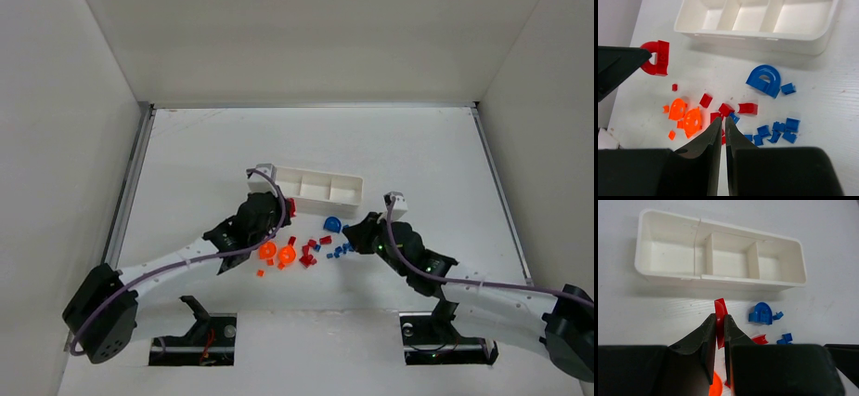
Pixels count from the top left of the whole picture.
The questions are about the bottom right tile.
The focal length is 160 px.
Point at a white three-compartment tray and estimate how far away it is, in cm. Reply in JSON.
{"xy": [720, 277], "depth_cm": 23.1}
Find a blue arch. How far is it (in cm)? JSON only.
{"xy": [761, 313], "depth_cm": 29.4}
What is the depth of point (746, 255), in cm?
32.7
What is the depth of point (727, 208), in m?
0.344
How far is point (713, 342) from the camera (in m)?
0.115
